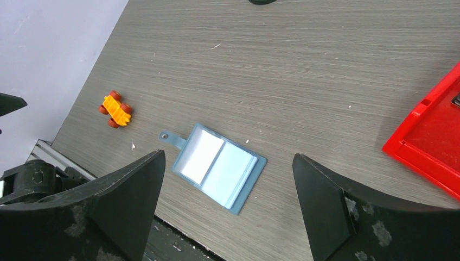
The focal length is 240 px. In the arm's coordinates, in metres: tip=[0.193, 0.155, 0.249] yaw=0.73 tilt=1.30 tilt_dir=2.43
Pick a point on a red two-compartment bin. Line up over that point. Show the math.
Red two-compartment bin: at (434, 147)
Spot straight below the gripper: (298, 196)
Gap right in the picture ≈ 0.176 m
Gap up in the picture ≈ 0.052 m
Picture right, in the arm's axes = (cos(yaw), sin(yaw)) = (cos(0.73), sin(0.73)) = (0.745, 0.667)
Picture up, in the arm's axes = (-sin(yaw), cos(yaw)) = (-0.667, 0.745)
Move = gap right * picture right + gap up * picture up = 0.176 * (0.745, 0.667) + 0.052 * (-0.667, 0.745) = (0.096, 0.156) m
Target = tip + move = (0.193, 0.155) + (0.096, 0.156) = (0.289, 0.311) m
Length of the move = sqrt(0.096^2 + 0.156^2) = 0.183 m
Lined up before the move (within 0.02 m)? 0.183 >= 0.02, so no
